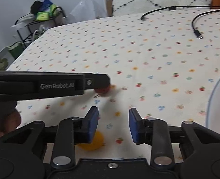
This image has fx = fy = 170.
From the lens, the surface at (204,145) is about 6.4 centimeters away.
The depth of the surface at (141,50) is 30.2 centimeters.
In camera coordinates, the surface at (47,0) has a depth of 163.0 centimeters.
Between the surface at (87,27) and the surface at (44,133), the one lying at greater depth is the surface at (87,27).
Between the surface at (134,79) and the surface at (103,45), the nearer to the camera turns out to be the surface at (134,79).
